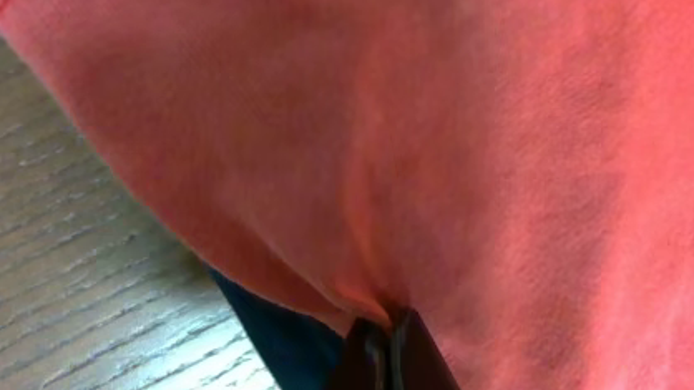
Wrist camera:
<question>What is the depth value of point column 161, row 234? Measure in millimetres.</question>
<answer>Approximately 127 mm.</answer>
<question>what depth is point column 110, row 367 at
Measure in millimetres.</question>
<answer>Approximately 130 mm.</answer>
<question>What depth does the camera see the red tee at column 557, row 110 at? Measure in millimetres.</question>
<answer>Approximately 119 mm.</answer>
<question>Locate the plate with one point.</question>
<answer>Not in view.</answer>
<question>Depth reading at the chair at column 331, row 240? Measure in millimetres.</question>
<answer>Can't see any chair.</answer>
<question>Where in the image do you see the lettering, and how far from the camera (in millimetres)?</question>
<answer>Can't see any lettering.</answer>
